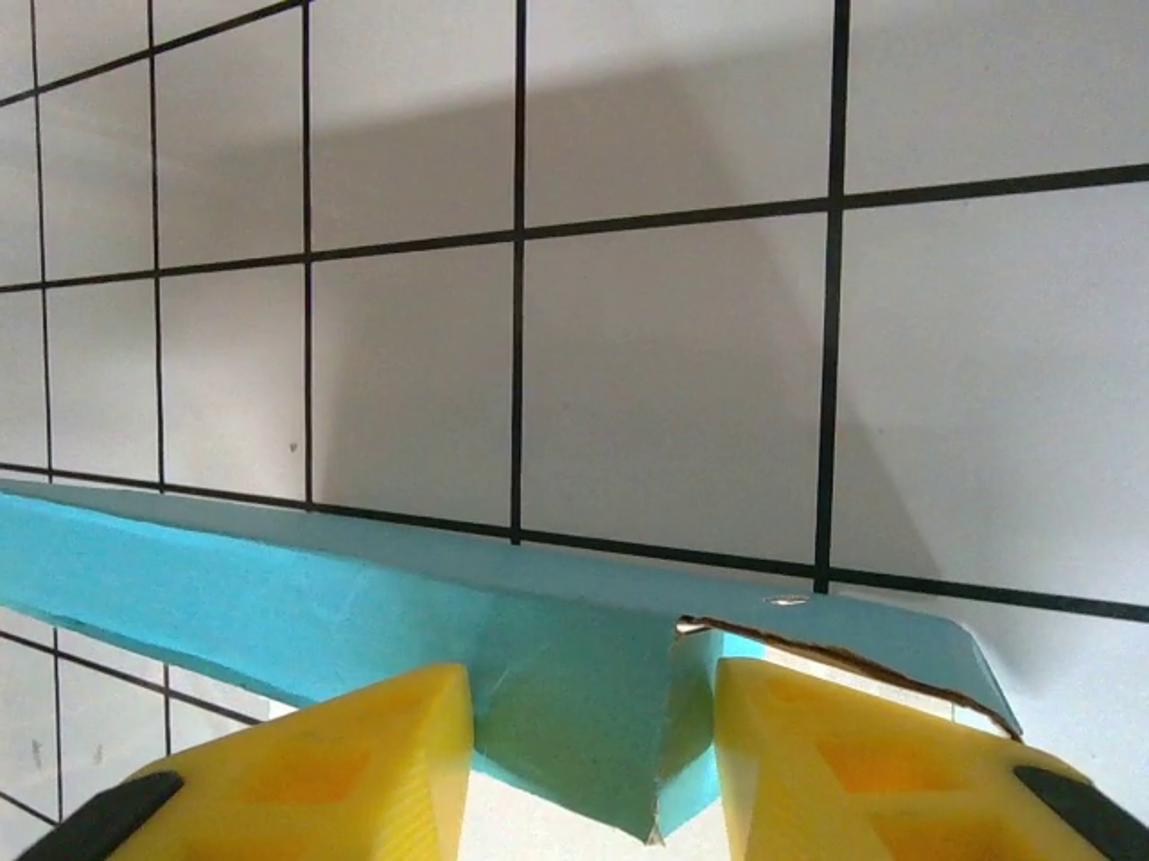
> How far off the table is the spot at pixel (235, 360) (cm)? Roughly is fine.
0 cm
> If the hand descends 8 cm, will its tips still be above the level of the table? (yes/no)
Yes
